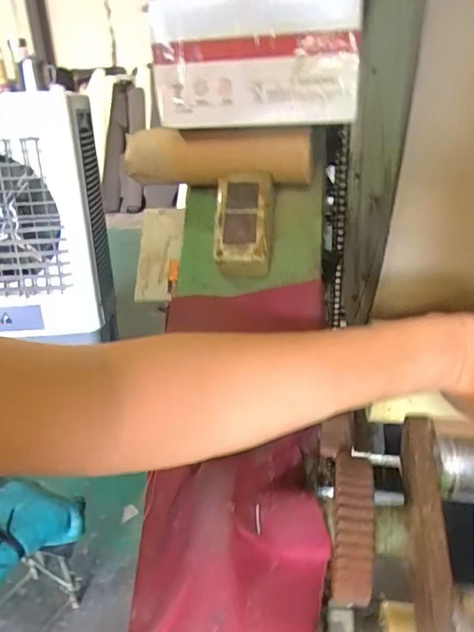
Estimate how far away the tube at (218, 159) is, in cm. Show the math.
Edge pixels: (123, 156), (312, 156)
Actual size ≈ 15.4 cm
Size in pixels = 312 - 123 = 189 px
Focal length ≈ 490 px
Depth = focal length * actual size / size in pixels = 490 * 15.4 / 189 = 39.9 cm
